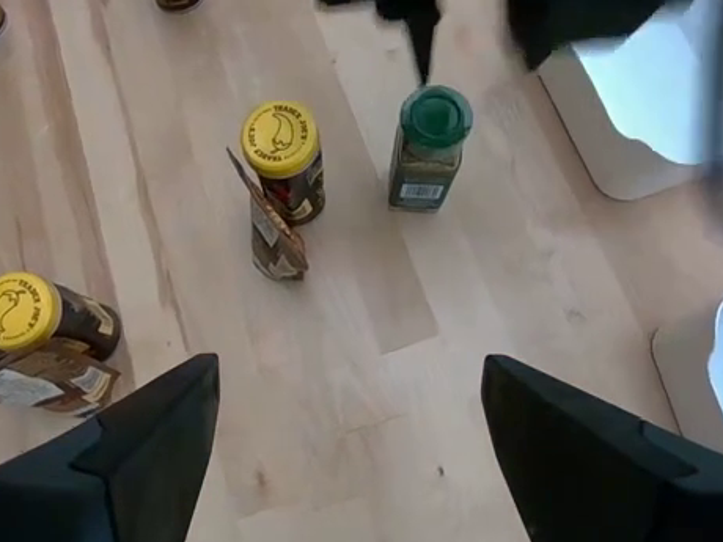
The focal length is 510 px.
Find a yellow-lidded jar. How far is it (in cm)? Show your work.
Location: (280, 143)
Endpoints: (253, 167), (321, 157)
Size in pixels = sqrt((321 - 253)^2 + (167 - 157)^2) = 69 px
Actual size ≈ 4.5 cm
Depth = focal length * actual size / size in pixels = 510 * 4.5 / 69 = 33.3 cm
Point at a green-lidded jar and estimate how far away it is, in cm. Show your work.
Location: (434, 124)
Endpoints: (396, 142), (461, 155)
Size in pixels = sqrt((461 - 396)^2 + (155 - 142)^2) = 66 px
Actual size ≈ 4.1 cm
Depth = focal length * actual size / size in pixels = 510 * 4.1 / 66 = 31.7 cm
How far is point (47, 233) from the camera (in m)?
0.431
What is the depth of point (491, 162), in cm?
41.3
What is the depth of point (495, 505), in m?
0.352
